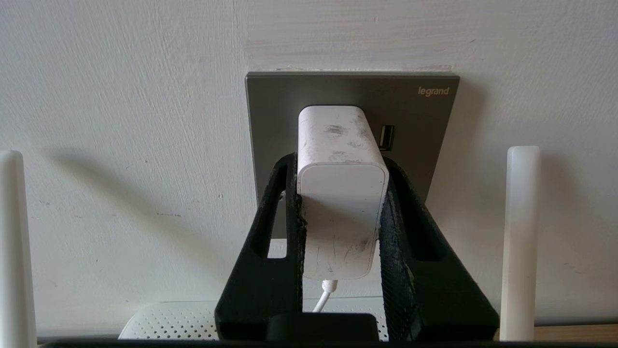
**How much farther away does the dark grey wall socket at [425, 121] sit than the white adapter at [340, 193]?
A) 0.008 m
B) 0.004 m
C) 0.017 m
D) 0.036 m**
D) 0.036 m

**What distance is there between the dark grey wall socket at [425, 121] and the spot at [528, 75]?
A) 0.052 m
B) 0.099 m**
A) 0.052 m

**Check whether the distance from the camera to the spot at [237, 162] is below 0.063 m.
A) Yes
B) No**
B) No

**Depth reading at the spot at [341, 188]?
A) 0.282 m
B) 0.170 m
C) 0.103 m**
C) 0.103 m

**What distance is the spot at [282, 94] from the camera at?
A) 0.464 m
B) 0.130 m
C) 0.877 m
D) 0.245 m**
B) 0.130 m

